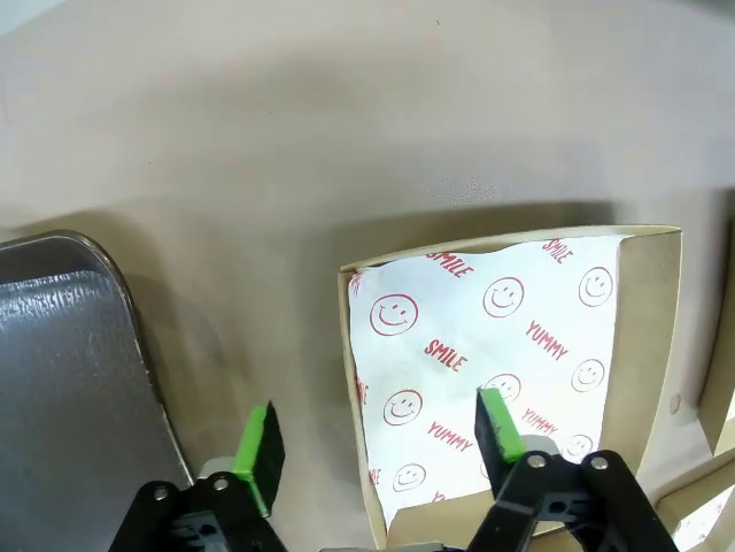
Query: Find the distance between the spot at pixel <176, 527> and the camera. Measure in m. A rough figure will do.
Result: 0.08 meters
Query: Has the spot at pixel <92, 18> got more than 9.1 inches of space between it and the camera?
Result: no
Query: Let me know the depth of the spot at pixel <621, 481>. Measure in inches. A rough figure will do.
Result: 3 inches
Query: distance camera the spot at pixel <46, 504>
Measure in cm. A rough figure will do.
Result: 18 centimeters
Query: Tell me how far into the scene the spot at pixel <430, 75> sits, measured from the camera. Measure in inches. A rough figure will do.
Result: 5 inches
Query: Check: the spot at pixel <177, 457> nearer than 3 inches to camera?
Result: no
